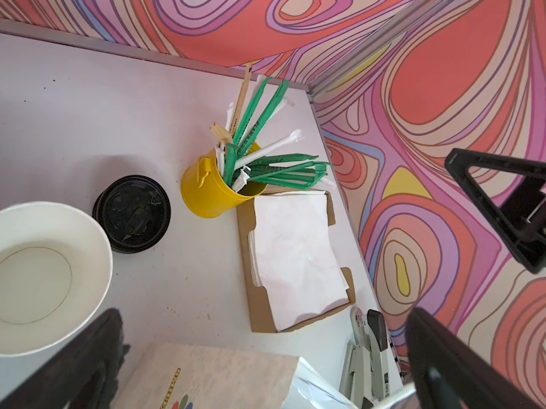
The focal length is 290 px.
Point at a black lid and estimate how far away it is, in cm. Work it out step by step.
Pixel: (132, 210)
Edges: (115, 181), (154, 245)
Size in the image = √((154 - 115)² + (245 - 181)²) = 75 px
Real size ≈ 9.2 cm
Distance from the camera = focal length · real size / size in the image = 290 · 9.2 / 75 = 35.6 cm
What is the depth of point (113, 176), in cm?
40.9
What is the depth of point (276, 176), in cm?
41.4
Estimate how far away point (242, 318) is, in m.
0.457
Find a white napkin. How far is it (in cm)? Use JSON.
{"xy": [300, 277], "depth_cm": 50.9}
